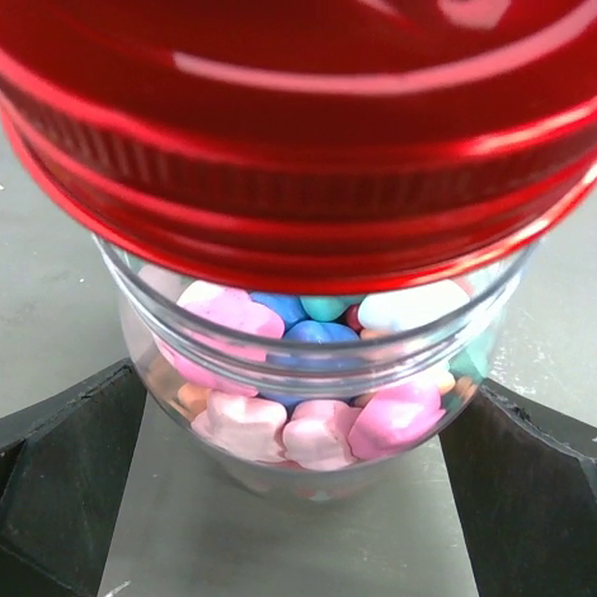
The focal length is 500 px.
**Measure the gap from the fingertips to the red lid at pixel column 308, row 146. Give it in m. Return JSON.**
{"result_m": 0.112}

**What lateral correction lines the TCP up with the jar at pixel column 302, row 394, in m? Return JSON. Use signs: + is right.**
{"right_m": 0.003}

